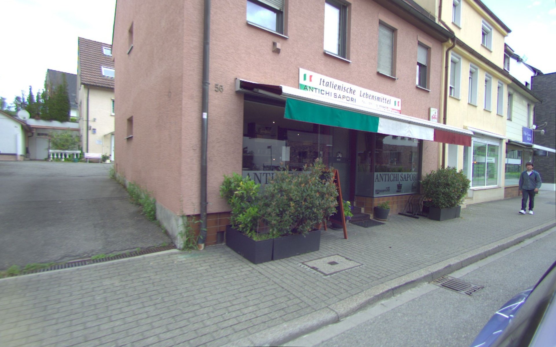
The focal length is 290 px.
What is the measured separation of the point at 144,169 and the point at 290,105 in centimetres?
417

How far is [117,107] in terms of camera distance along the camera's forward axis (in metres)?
10.2

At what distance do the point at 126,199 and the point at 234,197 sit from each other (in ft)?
13.1

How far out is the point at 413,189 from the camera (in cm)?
928

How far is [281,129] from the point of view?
10654mm

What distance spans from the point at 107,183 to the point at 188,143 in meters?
6.32

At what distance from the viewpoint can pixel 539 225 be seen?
7.75 metres

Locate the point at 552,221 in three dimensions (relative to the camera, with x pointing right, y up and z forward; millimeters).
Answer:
(8065, -1438, 8321)

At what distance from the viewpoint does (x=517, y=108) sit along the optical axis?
15.4m

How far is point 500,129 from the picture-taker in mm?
13441

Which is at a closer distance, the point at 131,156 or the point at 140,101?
the point at 140,101

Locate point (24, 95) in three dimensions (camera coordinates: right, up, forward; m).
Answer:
(-23.53, 6.81, 27.10)

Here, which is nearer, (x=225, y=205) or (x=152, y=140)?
(x=225, y=205)

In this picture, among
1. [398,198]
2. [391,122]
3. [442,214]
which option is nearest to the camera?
[391,122]

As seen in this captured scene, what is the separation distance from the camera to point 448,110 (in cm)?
1004

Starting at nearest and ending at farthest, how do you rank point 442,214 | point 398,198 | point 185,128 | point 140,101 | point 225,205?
point 185,128, point 225,205, point 140,101, point 442,214, point 398,198

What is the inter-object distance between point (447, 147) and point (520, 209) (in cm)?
349

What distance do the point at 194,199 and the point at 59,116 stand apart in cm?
3113

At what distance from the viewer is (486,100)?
13.0 metres

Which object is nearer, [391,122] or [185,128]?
[185,128]

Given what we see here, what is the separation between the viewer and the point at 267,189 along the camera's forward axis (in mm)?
4353

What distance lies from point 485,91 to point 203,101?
1276cm

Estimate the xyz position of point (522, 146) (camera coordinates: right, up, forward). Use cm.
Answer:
(1377, 127, 1596)
